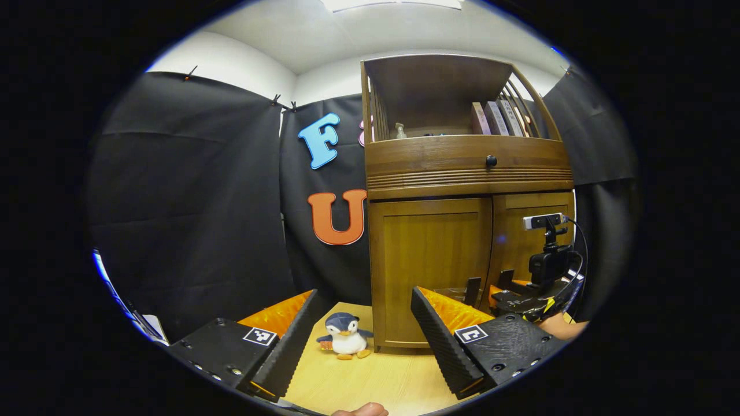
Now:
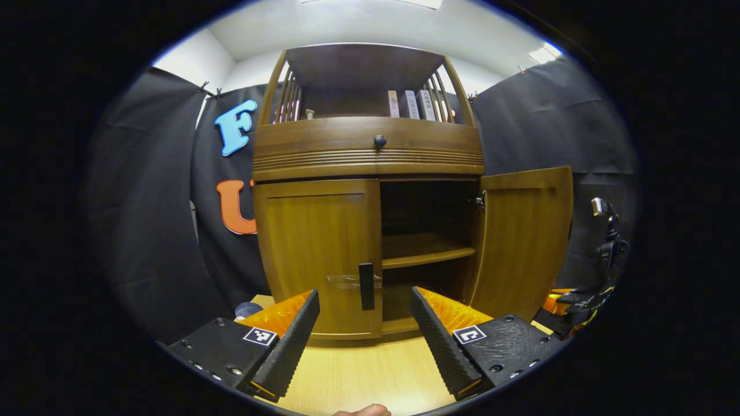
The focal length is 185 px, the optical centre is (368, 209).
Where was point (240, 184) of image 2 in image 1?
[332, 196]
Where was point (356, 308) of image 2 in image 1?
hidden
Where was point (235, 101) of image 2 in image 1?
[314, 114]
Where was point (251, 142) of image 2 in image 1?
[341, 156]
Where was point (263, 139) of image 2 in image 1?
[374, 157]
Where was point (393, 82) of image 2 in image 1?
[471, 92]
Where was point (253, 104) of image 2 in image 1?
[335, 117]
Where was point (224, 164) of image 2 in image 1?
[314, 177]
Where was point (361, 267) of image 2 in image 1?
[470, 281]
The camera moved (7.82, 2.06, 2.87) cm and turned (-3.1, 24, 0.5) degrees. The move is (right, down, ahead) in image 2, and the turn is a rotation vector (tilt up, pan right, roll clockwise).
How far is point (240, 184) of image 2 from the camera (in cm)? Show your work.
Match in image 1: (332, 196)
Lens distortion: too large to triangulate
Depth: about 70.0 cm
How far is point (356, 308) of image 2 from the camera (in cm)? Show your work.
Match in image 1: hidden, so can't triangulate
Depth: about 39.0 cm
